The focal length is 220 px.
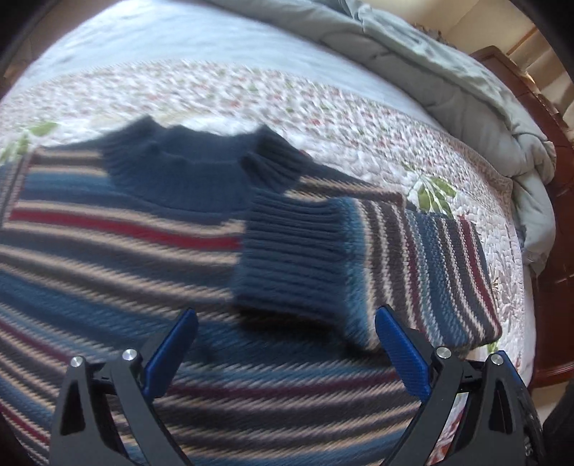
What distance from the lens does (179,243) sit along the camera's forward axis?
5.35 inches

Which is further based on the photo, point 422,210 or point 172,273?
point 422,210

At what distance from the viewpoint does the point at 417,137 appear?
0.318 m

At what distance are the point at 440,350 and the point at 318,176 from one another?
0.562 feet

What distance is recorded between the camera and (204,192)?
0.156 m

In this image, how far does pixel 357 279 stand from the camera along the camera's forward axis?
0.500 feet

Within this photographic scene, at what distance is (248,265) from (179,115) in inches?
7.52

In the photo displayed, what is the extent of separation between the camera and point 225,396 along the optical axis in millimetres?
109

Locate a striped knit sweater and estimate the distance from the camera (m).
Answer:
[118,251], 0.119 m

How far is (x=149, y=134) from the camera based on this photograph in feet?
0.530

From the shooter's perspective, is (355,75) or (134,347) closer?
(134,347)

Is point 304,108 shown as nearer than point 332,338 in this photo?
No

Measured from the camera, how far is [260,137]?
0.190 metres

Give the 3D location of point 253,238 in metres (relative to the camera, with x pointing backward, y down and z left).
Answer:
(-0.149, -0.003, 0.022)

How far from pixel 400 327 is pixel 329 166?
186 millimetres

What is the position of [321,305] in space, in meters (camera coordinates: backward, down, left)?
(-0.137, 0.040, -0.023)

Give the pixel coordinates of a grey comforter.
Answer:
(448, 79)

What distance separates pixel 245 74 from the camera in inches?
10.25

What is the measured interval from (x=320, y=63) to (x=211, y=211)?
0.441m
